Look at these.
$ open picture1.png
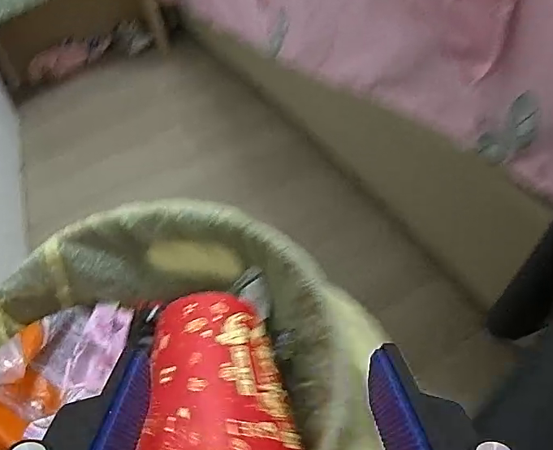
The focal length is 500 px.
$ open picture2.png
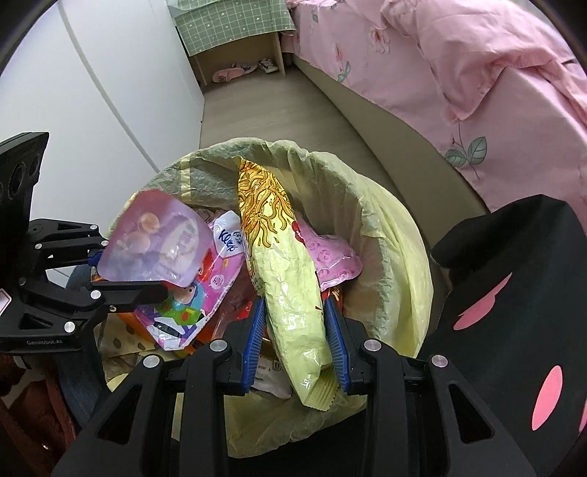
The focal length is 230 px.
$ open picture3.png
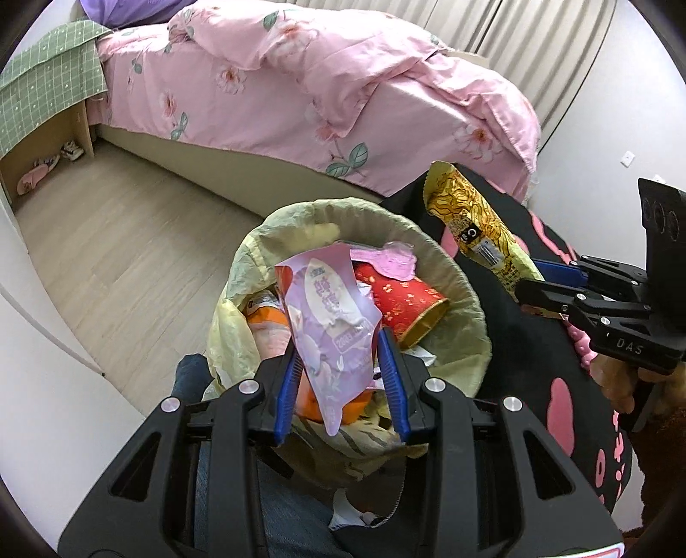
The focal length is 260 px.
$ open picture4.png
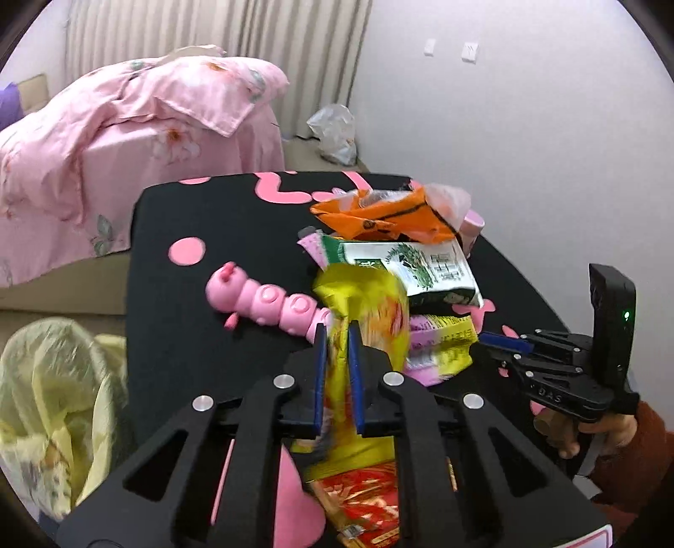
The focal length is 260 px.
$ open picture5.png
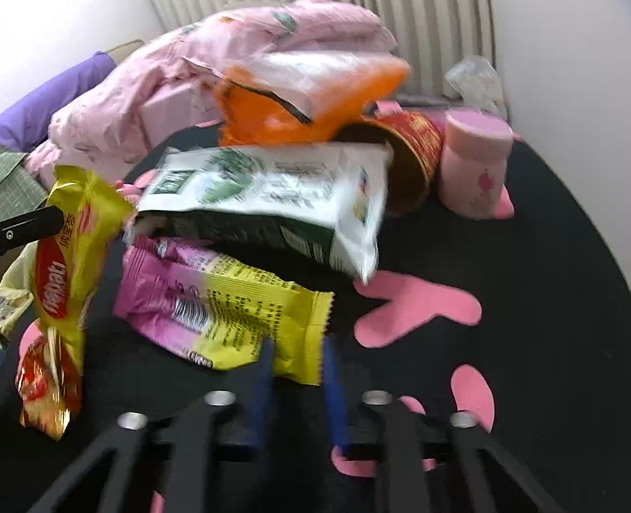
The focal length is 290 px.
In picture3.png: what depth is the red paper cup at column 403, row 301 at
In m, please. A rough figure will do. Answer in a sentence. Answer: The range from the camera to the red paper cup at column 403, row 301 is 0.22 m.
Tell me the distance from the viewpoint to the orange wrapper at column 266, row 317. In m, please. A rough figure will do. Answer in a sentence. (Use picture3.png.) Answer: The orange wrapper at column 266, row 317 sits 0.18 m from the camera.
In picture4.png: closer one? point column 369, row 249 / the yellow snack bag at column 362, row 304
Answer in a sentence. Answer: Of point column 369, row 249 and the yellow snack bag at column 362, row 304, the shallower in depth is the yellow snack bag at column 362, row 304.
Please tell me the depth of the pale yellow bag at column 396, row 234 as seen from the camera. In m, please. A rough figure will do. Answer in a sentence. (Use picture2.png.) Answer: The camera is separated from the pale yellow bag at column 396, row 234 by 0.13 m.
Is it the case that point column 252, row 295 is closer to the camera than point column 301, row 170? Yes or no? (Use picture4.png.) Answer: Yes
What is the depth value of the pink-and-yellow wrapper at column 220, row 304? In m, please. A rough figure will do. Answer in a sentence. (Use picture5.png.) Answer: The scene depth at the pink-and-yellow wrapper at column 220, row 304 is 0.14 m.
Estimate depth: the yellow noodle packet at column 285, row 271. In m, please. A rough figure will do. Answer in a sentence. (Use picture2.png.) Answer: The distance between the lens and the yellow noodle packet at column 285, row 271 is 0.12 m.
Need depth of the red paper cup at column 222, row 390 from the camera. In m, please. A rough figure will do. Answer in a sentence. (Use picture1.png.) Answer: Seen from the camera, the red paper cup at column 222, row 390 lies at a depth of 0.19 m.
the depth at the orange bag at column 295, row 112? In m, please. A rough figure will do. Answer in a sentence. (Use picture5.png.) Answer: The range from the camera to the orange bag at column 295, row 112 is 0.14 m.
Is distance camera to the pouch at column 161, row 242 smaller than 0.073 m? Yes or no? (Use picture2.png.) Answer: No
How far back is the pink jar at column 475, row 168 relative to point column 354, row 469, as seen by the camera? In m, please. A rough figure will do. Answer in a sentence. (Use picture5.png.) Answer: Relative to point column 354, row 469, the pink jar at column 475, row 168 is further back by 0.07 m.
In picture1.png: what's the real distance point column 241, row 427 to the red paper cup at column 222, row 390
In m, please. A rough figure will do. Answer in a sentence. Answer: Going straight from point column 241, row 427 to the red paper cup at column 222, row 390 covers 0.02 m.
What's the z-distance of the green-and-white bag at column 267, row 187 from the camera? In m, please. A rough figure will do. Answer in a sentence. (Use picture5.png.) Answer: The depth of the green-and-white bag at column 267, row 187 is 0.14 m.
